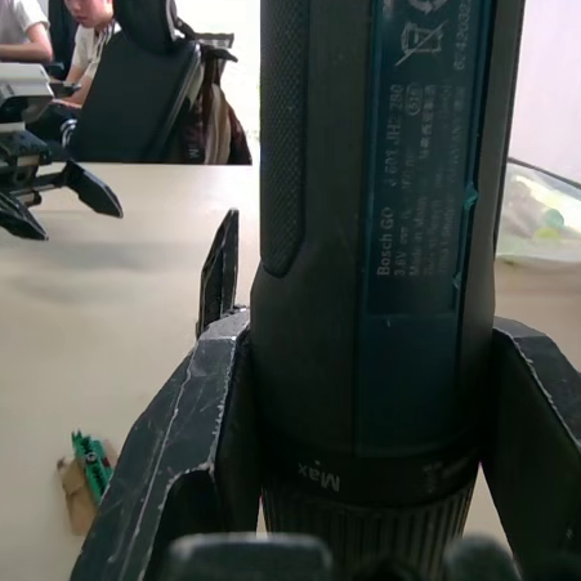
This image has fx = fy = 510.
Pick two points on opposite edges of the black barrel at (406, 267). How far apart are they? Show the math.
Physical size ≈ 3.2 cm
Opposite edges: (259, 263), (492, 270)
Apparent size = √((492 − 259)² + (270 − 263)²) = 233 px
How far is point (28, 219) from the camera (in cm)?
40.6
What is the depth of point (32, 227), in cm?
41.0
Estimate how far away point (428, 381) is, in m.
0.068
